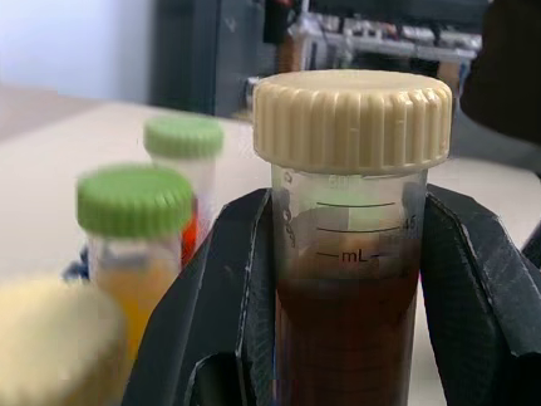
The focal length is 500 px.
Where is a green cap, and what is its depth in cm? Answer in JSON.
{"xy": [127, 201], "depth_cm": 14.4}
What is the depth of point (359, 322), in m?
0.083
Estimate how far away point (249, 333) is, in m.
0.062
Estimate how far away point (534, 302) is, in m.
0.061
